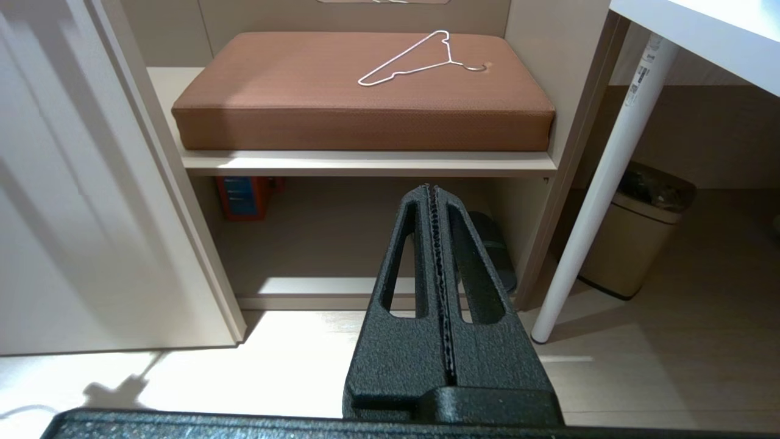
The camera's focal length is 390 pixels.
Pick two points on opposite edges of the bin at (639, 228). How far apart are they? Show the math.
Physical span ≈ 32.1 cm
Endpoints: (609, 294), (665, 172)
Span in pixels = √((665 - 609)² + (294 - 172)²) = 134 px
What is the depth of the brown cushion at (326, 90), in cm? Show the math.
Physical span ≈ 65.8 cm
Endpoints: (185, 90), (543, 92)
Span in pixels = √((543 - 185)² + (92 - 90)²) = 358 px
Depth = focal length · physical span / span in pixels = 390 · 65.8 / 358 = 71.7 cm
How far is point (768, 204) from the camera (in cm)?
124.5
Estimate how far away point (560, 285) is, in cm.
76.2
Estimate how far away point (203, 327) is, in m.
0.83
